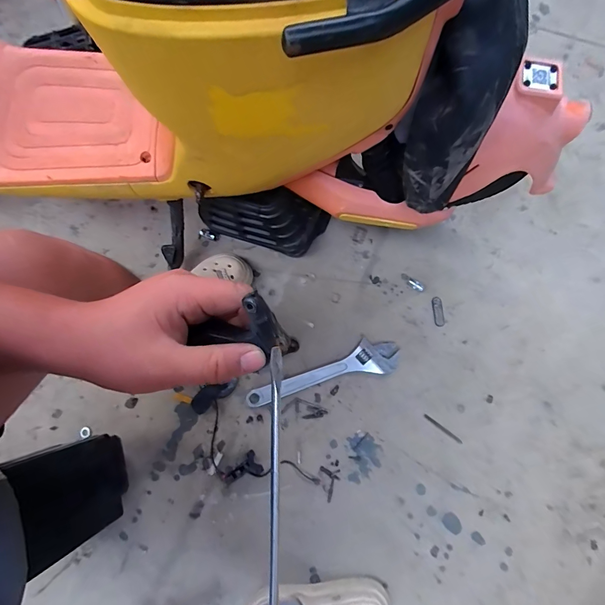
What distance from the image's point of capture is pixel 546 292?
845 millimetres

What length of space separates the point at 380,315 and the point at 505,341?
0.972 ft

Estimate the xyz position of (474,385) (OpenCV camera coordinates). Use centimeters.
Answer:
(39.0, 18.8, 79.2)

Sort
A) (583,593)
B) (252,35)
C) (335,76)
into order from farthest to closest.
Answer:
(583,593) > (335,76) > (252,35)

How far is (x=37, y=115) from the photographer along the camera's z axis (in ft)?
2.050

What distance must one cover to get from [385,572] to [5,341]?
0.790 m

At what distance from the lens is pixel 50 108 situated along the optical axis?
62.6 cm

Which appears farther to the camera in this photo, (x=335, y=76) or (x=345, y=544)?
(x=345, y=544)

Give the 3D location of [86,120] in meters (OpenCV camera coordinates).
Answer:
(-0.382, -0.322, 0.618)

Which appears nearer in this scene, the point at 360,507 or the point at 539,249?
the point at 360,507

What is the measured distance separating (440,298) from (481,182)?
13.32 inches

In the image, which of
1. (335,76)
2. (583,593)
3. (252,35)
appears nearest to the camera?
(252,35)

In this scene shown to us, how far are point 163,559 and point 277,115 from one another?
835 millimetres

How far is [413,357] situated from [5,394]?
0.716m

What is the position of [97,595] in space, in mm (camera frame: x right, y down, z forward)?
(-408, 581, 694)

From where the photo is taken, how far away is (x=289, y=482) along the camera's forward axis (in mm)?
739

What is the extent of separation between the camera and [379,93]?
0.353m

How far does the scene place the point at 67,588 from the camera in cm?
69.3

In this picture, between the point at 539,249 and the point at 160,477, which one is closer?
the point at 160,477

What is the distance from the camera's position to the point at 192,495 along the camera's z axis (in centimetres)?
73.5

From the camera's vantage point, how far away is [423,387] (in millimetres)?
791

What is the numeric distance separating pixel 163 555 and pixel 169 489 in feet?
0.403

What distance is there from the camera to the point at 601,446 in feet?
2.487
